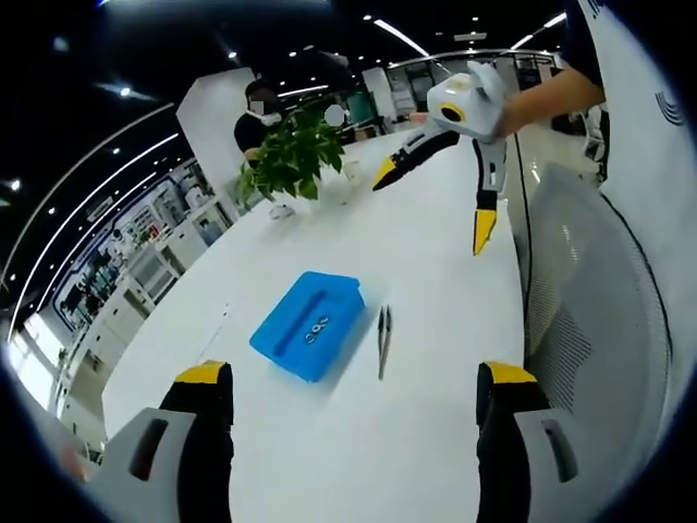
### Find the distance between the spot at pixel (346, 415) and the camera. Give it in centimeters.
23.5 cm

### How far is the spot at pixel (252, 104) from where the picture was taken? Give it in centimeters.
116.4 cm

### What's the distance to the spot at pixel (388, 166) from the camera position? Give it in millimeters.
276 mm

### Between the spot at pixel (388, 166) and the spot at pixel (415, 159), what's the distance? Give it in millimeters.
37 mm

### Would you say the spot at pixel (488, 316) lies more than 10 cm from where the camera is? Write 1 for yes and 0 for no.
1

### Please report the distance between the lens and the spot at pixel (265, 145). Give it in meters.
0.650 m

